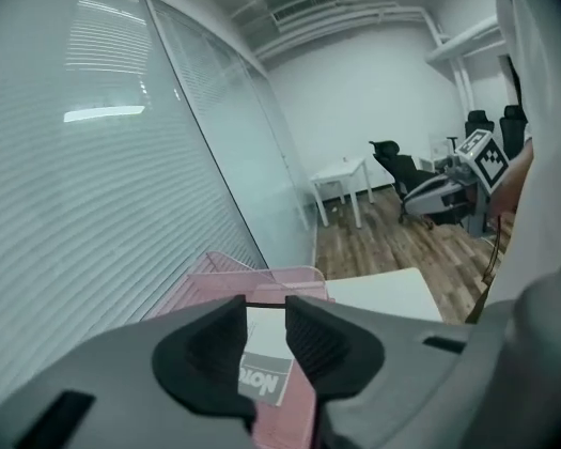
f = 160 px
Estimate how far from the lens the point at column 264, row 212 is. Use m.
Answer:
Approximately 0.921 m.
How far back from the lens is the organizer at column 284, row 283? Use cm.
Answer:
Approximately 28.0 cm.
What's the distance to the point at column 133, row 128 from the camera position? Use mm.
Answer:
Approximately 279 mm.
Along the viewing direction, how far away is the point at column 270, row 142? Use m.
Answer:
Approximately 1.345 m.
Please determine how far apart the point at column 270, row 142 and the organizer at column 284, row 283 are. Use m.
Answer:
Approximately 1.359 m.
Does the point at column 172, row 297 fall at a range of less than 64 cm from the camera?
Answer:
Yep.
